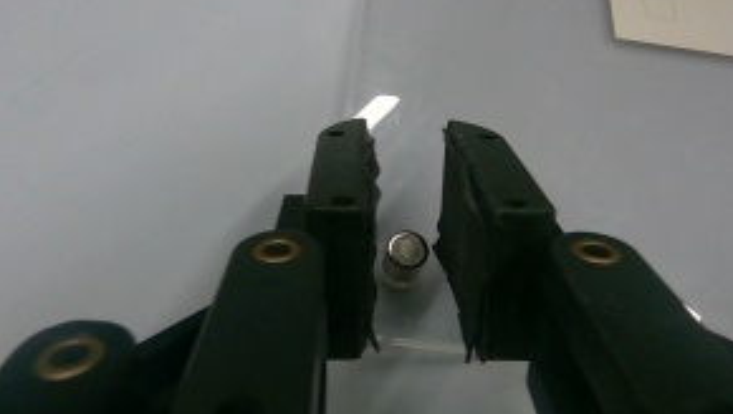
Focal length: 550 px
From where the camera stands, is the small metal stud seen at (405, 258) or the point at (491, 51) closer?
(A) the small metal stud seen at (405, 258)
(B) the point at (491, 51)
A
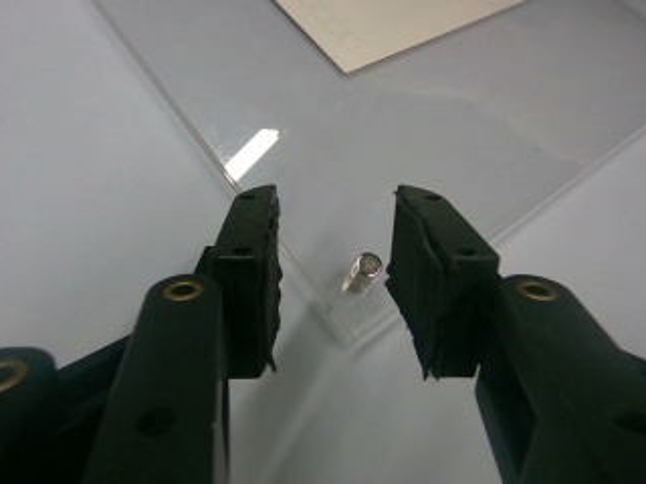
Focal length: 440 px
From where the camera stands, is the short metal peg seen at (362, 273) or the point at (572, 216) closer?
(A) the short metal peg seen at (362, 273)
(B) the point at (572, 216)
A
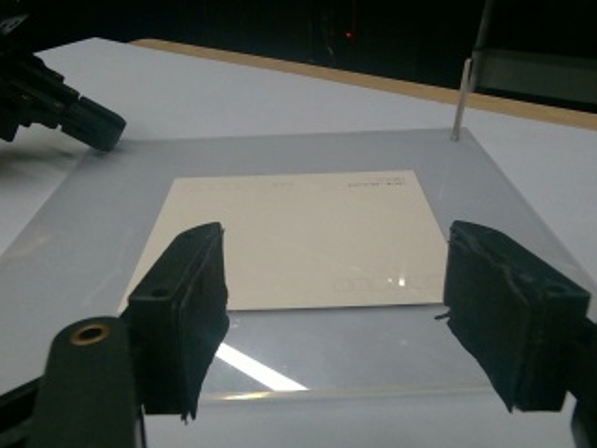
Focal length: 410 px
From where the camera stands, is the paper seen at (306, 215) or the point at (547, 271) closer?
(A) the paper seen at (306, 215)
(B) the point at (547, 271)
B
